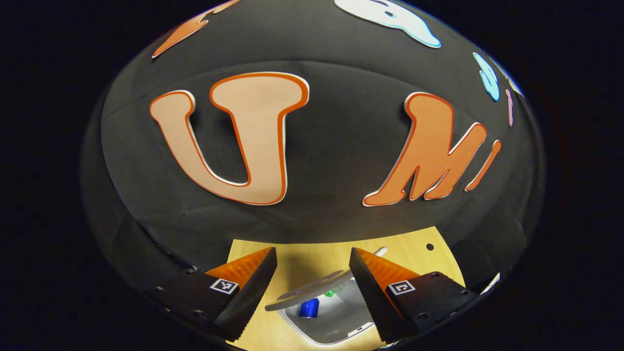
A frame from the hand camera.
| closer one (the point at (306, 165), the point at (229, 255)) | The point at (306, 165) |
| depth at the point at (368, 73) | 17.4 cm |
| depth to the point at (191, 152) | 25.4 cm |
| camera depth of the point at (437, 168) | 31.6 cm |
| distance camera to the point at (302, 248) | 67.6 cm |
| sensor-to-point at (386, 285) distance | 6.9 cm |
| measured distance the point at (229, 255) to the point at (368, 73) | 89.4 cm |
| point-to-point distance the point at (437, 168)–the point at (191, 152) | 59.3 cm |
